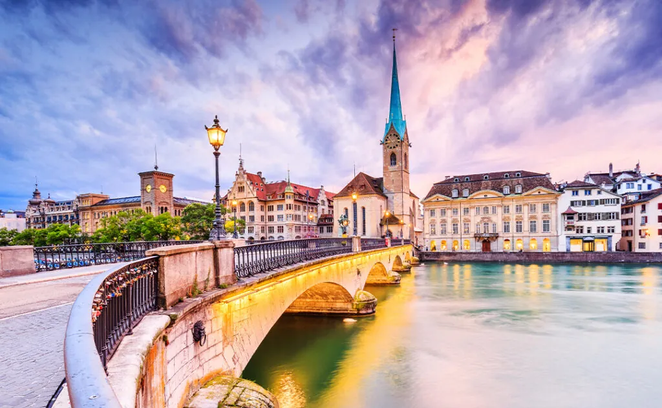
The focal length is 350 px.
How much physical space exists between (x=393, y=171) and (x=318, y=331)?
160 feet

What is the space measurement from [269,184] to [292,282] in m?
63.4

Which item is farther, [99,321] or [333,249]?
[333,249]

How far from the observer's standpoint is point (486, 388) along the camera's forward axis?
480 inches

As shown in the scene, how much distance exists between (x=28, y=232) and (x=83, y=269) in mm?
51070

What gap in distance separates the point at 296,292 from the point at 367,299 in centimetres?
980

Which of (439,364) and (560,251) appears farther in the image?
(560,251)

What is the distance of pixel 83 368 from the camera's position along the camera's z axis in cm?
173

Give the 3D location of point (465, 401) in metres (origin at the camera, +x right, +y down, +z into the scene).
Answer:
(4.34, 6.38, 11.39)

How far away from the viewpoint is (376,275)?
1316 inches

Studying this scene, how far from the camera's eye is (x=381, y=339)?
17203mm

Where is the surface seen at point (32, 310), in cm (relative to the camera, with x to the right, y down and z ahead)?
(-543, 194, 639)

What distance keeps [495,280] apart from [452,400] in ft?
94.0

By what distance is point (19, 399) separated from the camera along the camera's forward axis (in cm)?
337

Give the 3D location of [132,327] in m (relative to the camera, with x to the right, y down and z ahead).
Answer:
(-2.68, 1.67, 4.76)

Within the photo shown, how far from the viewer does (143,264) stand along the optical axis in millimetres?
5129

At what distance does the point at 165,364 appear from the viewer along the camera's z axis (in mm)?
5484

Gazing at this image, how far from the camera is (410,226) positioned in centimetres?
6575

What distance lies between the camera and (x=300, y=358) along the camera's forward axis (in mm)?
14945

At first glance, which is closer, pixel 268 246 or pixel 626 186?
pixel 268 246

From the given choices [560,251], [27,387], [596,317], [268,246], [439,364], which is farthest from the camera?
[560,251]

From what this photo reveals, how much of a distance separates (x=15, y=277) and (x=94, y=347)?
434 inches

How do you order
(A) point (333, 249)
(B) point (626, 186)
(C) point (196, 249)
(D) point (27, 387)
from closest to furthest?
(D) point (27, 387) < (C) point (196, 249) < (A) point (333, 249) < (B) point (626, 186)
